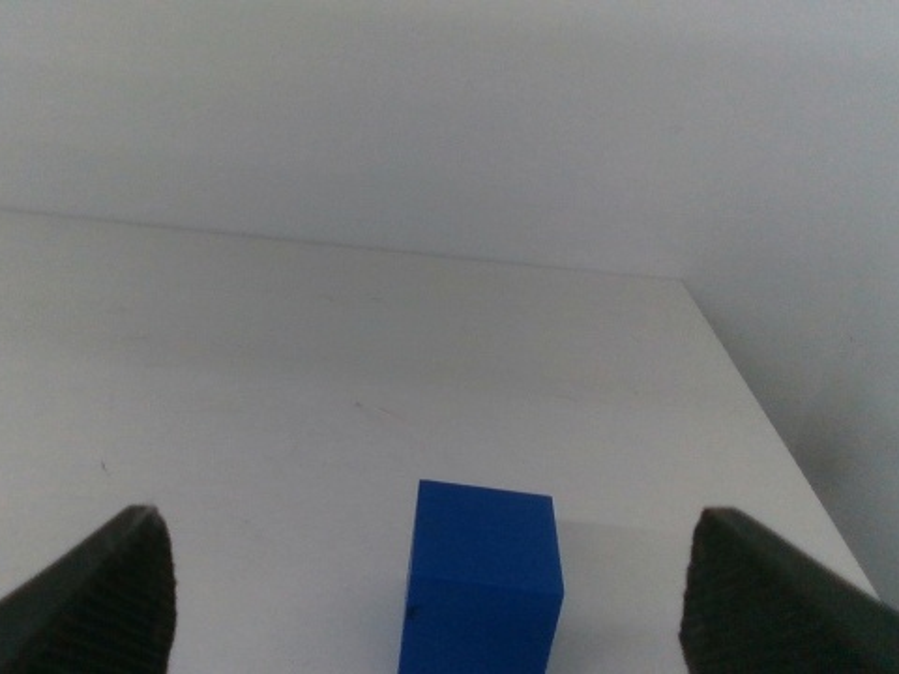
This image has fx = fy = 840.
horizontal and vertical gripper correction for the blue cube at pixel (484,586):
right: 24 millimetres, then down: 91 millimetres
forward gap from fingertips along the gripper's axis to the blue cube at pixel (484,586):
120 millimetres
